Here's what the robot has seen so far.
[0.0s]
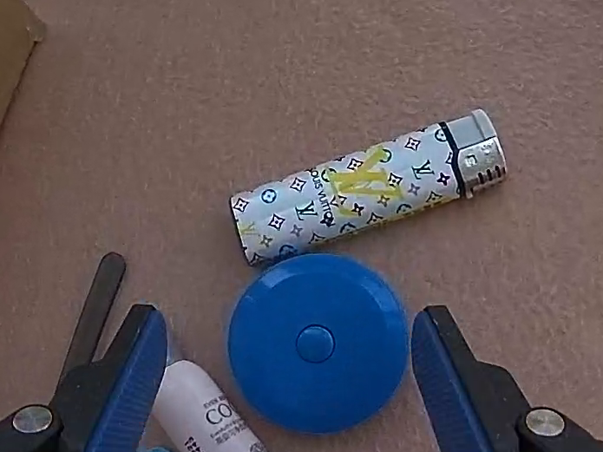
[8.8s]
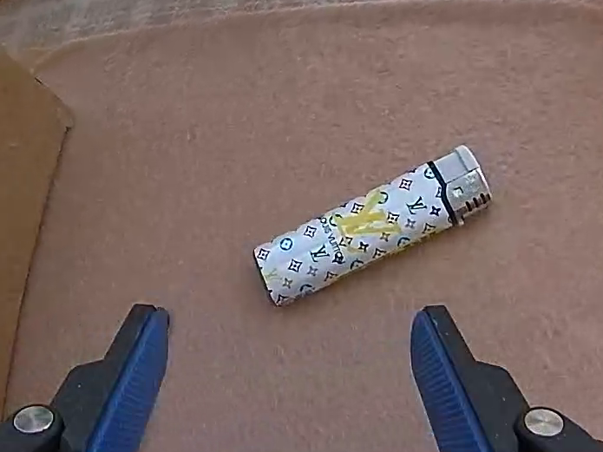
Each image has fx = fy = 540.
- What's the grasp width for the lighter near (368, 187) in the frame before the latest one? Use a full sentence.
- The width across the lighter near (368, 187) in the frame before the latest one works out to 0.022 meters.
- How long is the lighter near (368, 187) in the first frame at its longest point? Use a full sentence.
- Tip to tip, the lighter near (368, 187) in the first frame measures about 0.080 meters.
